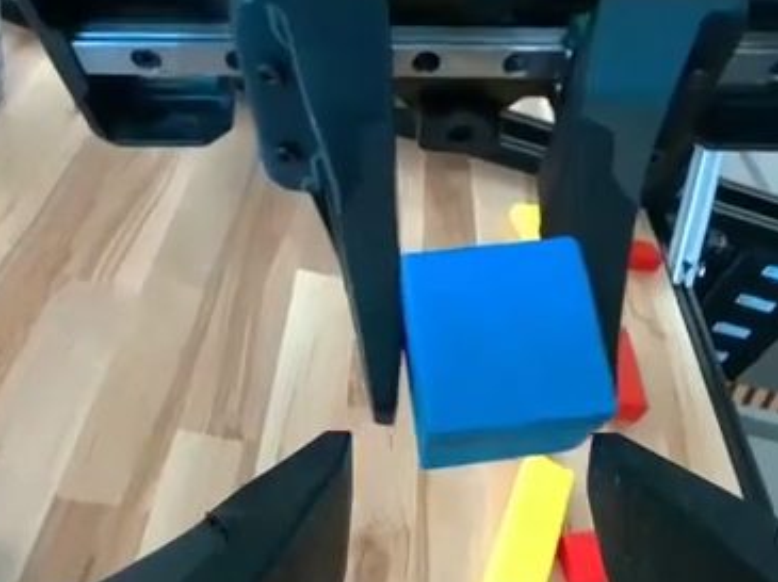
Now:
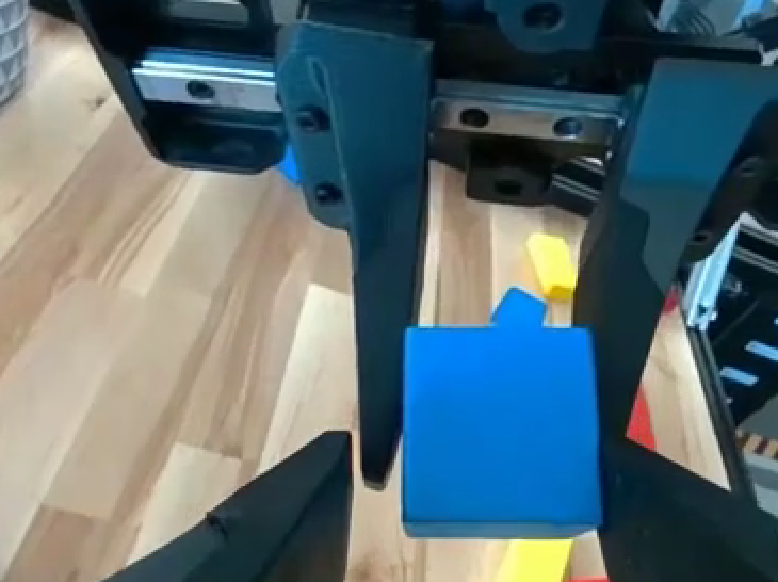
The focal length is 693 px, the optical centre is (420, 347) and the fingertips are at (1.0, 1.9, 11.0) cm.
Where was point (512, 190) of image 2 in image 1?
[464, 137]
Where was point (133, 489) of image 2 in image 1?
[140, 477]
